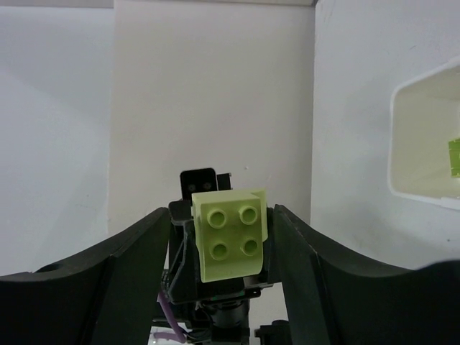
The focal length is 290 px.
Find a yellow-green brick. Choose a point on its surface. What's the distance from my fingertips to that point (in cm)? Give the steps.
Where the fingertips would meet: pixel (221, 211), depth ≈ 14.9 cm
Yellow-green brick: pixel (228, 217), depth ≈ 13.8 cm
Ahead = object depth − fingertip depth = 13.8 − 14.9 = -1.1 cm
Right of the fingertips ≈ 0.4 cm
Down from the fingertips ≈ 0.2 cm
Total distance = √(ahead² + right² + down²) = √((-1.1)² + 0.4² + 0.2²) = 1.2 cm
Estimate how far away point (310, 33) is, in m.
0.781
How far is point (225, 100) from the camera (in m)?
0.785
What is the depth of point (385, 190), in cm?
37.4
